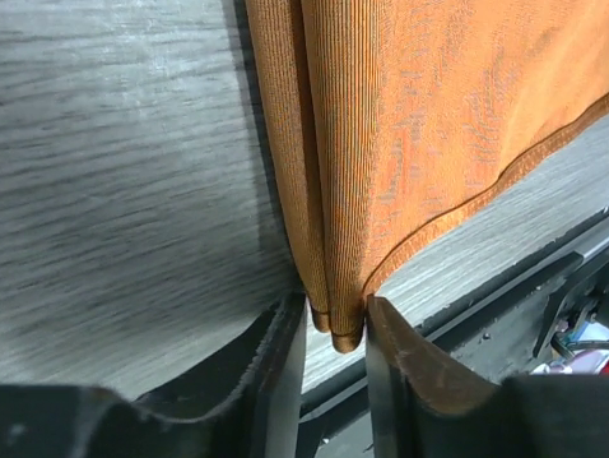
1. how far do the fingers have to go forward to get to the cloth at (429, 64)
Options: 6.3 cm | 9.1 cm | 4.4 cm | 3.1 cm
4.4 cm
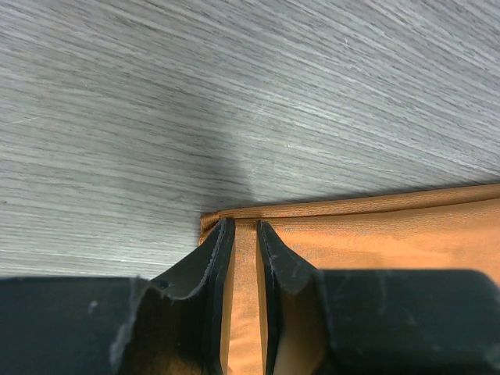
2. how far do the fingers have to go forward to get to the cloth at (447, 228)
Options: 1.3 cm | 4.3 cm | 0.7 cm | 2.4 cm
2.4 cm
